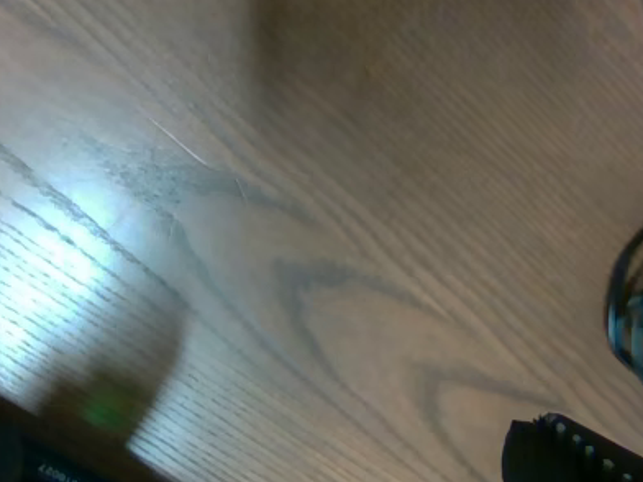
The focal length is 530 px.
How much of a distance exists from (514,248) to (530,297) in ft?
0.114

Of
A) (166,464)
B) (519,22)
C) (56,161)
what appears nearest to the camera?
(56,161)

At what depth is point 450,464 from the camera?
0.360 metres

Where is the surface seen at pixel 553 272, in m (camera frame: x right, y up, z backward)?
(0.137, -0.019, -0.334)

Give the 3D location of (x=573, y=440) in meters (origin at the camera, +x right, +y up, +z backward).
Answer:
(0.037, -0.030, -0.082)

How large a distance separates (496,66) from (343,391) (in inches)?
8.00

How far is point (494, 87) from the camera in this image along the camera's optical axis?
296mm

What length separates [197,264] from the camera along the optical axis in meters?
0.290

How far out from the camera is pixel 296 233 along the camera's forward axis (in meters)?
0.296

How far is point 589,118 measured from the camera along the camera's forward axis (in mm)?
311

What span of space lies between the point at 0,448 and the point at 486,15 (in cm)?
28.6

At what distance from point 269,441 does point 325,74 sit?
221 millimetres

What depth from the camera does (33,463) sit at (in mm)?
279

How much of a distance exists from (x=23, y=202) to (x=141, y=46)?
0.101 m

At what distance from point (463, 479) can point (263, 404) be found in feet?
0.495

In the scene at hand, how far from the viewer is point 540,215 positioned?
0.322m

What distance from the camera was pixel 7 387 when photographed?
288 mm

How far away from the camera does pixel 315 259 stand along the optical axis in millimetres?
302

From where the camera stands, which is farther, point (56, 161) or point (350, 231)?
point (350, 231)

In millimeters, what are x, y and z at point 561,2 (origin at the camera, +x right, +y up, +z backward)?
(122, 123, -291)

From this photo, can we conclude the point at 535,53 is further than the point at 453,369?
No

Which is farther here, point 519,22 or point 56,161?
point 519,22

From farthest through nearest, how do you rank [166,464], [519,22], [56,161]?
[166,464]
[519,22]
[56,161]
